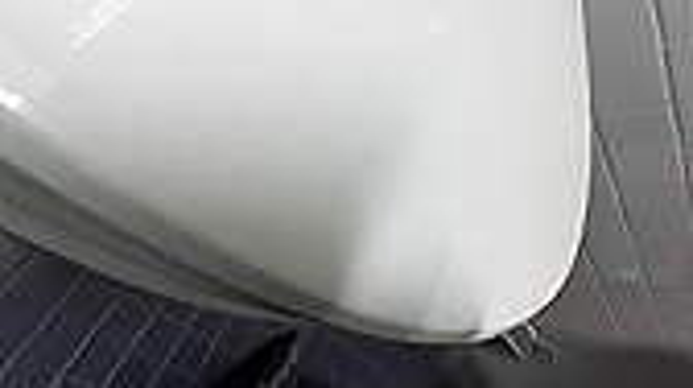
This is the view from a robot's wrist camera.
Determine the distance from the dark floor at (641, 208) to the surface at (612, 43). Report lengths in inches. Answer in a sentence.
My estimate is 11.9 inches.
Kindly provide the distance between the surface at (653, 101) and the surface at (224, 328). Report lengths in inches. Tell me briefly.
approx 26.0 inches
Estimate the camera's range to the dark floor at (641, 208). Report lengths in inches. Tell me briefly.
Around 22.7 inches.
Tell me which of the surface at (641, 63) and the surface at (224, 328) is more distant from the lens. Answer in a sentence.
The surface at (224, 328) is farther.
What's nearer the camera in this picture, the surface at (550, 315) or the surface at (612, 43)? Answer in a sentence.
The surface at (612, 43) sits closer.
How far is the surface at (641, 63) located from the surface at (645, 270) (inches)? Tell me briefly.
Somewhere around 18.4 inches.
